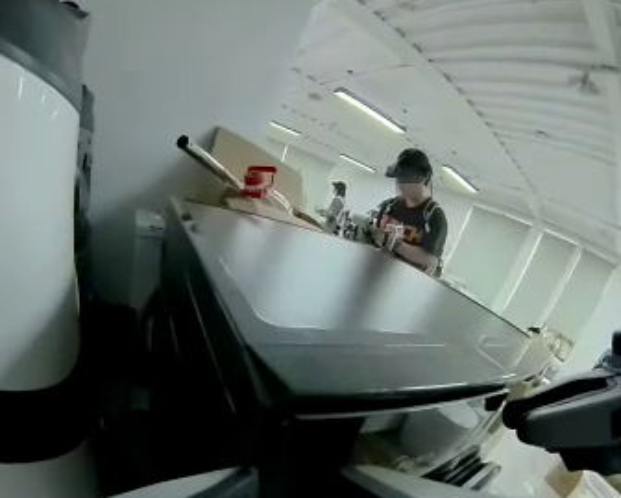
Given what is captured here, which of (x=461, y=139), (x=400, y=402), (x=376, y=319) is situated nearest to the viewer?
(x=400, y=402)

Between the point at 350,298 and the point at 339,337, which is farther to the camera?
the point at 350,298

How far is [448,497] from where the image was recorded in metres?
0.06

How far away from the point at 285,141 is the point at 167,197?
16.434ft

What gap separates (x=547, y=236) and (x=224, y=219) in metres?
6.45

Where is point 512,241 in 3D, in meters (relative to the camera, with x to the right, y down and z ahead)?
(3.992, -0.347, 5.049)

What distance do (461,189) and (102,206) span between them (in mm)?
6090

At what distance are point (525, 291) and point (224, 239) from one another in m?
6.21

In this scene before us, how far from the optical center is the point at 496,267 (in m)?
5.11

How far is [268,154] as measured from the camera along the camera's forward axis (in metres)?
1.58

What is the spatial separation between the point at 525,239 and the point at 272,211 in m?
5.93

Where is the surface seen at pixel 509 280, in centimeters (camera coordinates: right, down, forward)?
(389.4, 41.4, 491.2)

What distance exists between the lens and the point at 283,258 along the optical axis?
31.0cm

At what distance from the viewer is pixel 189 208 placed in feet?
1.48

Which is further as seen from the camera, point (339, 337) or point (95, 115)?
point (95, 115)

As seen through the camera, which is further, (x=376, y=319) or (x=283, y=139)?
(x=283, y=139)

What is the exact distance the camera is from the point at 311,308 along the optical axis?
0.611 feet

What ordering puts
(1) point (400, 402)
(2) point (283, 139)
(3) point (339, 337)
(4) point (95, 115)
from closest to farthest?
(1) point (400, 402) < (3) point (339, 337) < (4) point (95, 115) < (2) point (283, 139)

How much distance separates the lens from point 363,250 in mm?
656

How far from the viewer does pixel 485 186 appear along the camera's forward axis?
528.1cm

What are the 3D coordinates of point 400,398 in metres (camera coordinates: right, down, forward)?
(0.044, 0.069, 0.117)

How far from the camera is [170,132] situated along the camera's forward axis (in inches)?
51.34

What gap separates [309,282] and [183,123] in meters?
1.40
